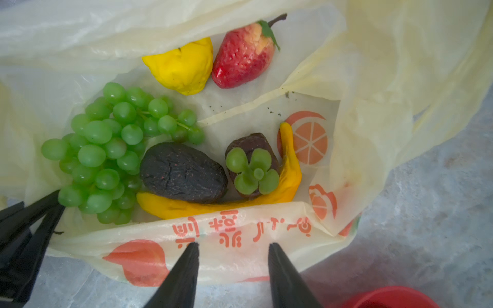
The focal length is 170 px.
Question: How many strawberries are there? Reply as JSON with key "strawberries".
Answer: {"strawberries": 1}

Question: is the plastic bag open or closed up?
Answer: Open

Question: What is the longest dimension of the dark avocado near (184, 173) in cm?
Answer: It's 8.3 cm long.

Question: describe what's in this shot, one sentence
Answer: Assorted fruit, including green grapes, lies on a pale plastic bag with orange-red printing on a grey surface, with black gripper parts at the frame edges.

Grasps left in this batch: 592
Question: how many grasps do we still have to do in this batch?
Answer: There are 592 grasps left in this batch.

